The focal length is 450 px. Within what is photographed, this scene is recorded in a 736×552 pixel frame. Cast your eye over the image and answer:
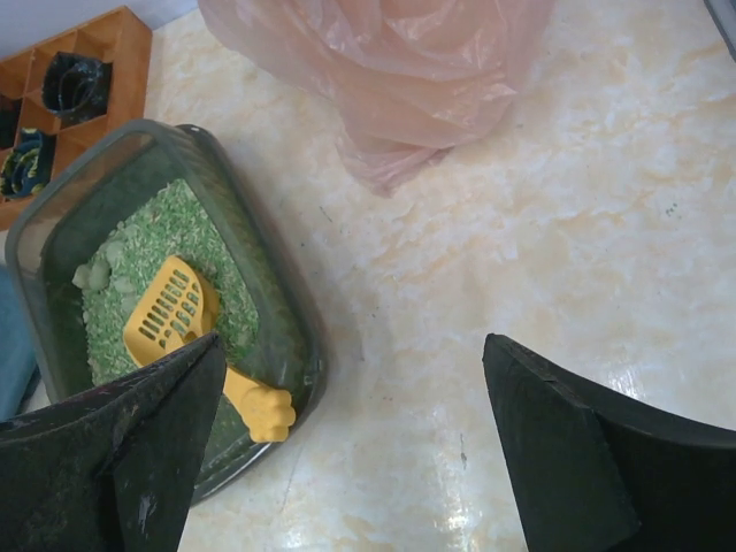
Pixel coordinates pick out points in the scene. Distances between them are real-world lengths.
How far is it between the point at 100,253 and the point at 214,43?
0.31 meters

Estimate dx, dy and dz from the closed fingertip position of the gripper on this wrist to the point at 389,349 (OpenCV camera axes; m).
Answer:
(0.023, 0.041, 0.252)

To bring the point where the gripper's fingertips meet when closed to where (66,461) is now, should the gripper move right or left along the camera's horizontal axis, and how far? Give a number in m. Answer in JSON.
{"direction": "left", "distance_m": 0.043}

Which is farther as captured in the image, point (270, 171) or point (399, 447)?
point (270, 171)

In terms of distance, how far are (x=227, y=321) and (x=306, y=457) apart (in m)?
0.15

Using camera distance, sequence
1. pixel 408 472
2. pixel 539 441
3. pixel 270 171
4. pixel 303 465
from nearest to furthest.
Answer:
pixel 539 441 < pixel 408 472 < pixel 303 465 < pixel 270 171

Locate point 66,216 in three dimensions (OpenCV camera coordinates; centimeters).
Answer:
(-32.5, -6.8, 48.1)

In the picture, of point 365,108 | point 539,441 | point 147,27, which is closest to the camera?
point 539,441

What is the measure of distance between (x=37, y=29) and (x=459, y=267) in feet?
2.29

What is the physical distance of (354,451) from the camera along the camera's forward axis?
0.39 meters

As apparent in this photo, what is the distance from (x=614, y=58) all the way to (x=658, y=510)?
44.1 centimetres

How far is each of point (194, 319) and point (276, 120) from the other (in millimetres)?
254

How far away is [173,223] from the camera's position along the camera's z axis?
49.5 centimetres

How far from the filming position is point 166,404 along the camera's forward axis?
0.10m

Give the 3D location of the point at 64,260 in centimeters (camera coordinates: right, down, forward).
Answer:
(-33.9, -2.2, 50.0)

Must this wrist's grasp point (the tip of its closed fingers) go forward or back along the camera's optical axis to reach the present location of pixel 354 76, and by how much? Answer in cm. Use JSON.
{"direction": "forward", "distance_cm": 16.7}

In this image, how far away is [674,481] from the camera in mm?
60

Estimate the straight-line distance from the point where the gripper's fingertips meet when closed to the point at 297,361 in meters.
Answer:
0.20

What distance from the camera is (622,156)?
1.223ft

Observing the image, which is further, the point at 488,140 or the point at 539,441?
the point at 488,140

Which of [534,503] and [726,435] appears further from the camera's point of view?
[534,503]

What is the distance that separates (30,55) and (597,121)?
761 millimetres

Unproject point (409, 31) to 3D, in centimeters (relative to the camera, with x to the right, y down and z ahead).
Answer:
(2.6, -15.2, 27.4)

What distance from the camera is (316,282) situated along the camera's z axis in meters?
0.44

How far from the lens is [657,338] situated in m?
0.33

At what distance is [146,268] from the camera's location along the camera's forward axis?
1.571 feet

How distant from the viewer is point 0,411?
51.6cm
